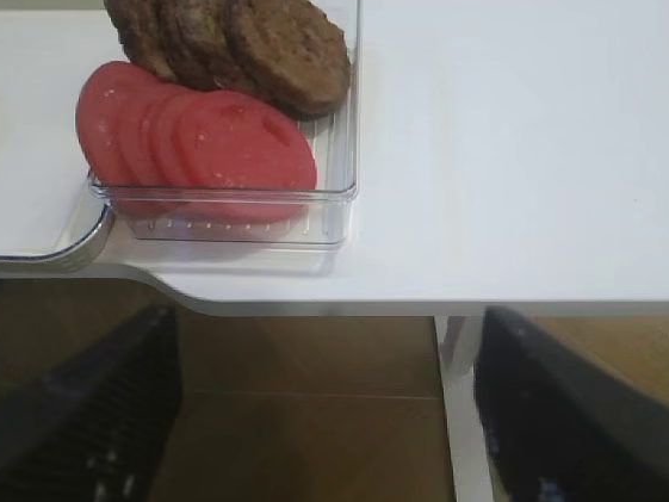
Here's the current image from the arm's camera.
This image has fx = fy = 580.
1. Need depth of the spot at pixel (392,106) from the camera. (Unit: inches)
It's 15.1in away.
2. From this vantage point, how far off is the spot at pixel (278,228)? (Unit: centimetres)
The camera is 31.6cm from the spot at pixel (278,228).
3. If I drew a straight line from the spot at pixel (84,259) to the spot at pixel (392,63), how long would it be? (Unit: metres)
It comes to 0.243m.
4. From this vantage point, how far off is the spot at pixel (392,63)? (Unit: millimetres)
408mm, roughly.
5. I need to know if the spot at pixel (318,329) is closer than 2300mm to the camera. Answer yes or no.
Yes
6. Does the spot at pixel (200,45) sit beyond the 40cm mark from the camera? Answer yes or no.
No
